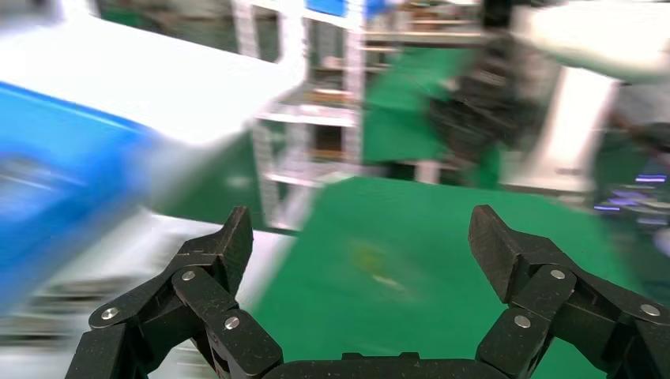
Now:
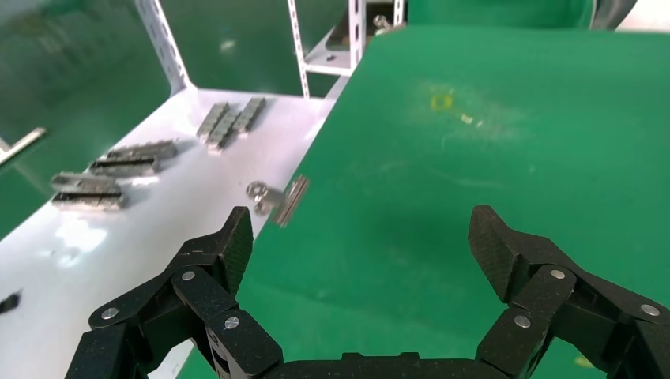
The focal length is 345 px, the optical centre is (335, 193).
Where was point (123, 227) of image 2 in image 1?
hidden
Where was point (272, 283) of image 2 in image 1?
out of view
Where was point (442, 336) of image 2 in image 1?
out of view
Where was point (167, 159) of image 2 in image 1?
hidden
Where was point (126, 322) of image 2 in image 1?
on the gripper
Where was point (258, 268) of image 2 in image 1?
out of view
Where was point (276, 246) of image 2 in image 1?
out of view
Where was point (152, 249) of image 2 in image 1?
out of view
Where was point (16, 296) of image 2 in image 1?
out of view
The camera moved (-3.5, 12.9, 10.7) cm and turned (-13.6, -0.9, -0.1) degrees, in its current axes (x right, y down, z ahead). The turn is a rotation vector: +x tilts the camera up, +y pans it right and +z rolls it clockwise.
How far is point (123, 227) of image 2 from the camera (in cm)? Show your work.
Match in image 1: hidden, so can't triangulate
Depth by eye ≈ 58.3 cm
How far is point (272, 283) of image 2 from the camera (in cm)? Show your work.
Match in image 1: out of view, so can't triangulate
Depth by eye ≈ 33.2 cm
